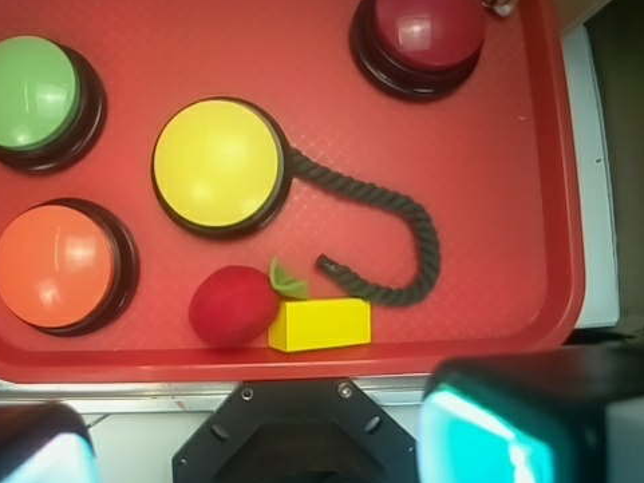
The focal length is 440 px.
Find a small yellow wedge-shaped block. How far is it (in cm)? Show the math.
Position in the image: (319, 325)
Endpoints: (317, 300), (322, 348)
Size in the image = sqrt((322 - 317)^2 + (348 - 300)^2) = 48 px
Real size: about 2.9 cm
Depth = focal length * real size / size in the image = 440 * 2.9 / 48 = 26.6 cm
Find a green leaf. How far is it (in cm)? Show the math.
Position in the image: (285, 282)
Endpoints: (269, 269), (307, 298)
Size in the image = sqrt((307 - 269)^2 + (298 - 269)^2) = 48 px
Real size: about 2.8 cm
Depth = focal length * real size / size in the image = 440 * 2.8 / 48 = 25.7 cm
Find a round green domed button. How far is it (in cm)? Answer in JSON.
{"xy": [22, 91], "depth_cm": 25.2}
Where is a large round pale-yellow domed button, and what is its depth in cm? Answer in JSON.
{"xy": [216, 165], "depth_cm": 25.2}
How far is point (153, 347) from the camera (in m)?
0.280
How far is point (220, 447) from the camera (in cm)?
25.7
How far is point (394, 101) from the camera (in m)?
0.291
